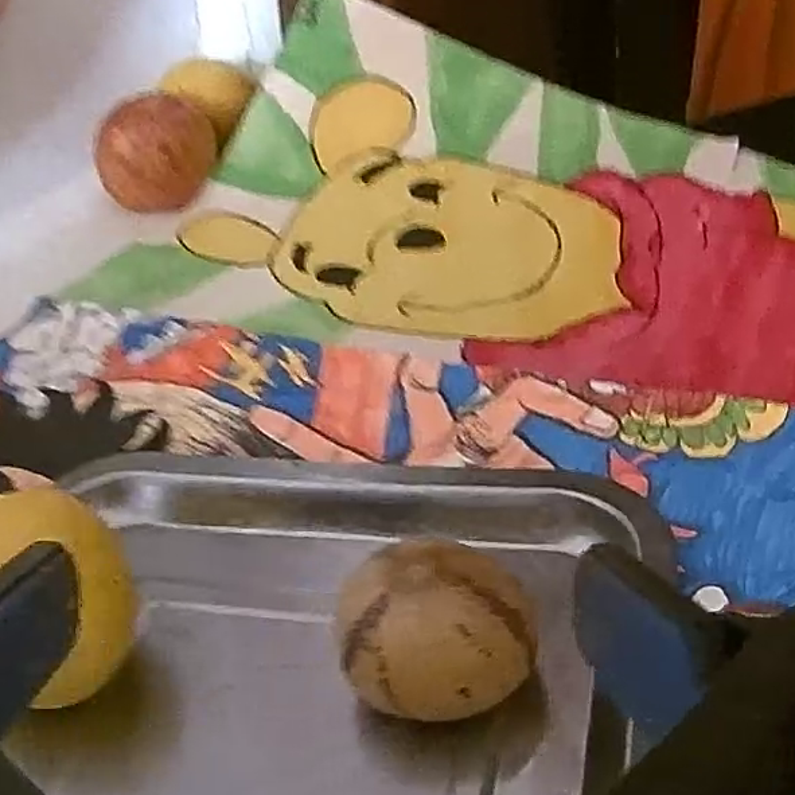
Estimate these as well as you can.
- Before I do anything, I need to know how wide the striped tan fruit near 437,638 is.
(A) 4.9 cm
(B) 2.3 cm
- A
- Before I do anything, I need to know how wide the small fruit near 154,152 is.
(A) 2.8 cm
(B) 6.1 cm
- B
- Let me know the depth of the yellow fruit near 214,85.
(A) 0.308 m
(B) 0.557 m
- B
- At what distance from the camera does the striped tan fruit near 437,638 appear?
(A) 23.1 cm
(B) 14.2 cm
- A
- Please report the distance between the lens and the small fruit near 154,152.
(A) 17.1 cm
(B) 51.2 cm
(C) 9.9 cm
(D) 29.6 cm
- B
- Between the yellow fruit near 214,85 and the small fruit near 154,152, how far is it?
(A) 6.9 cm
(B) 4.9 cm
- A
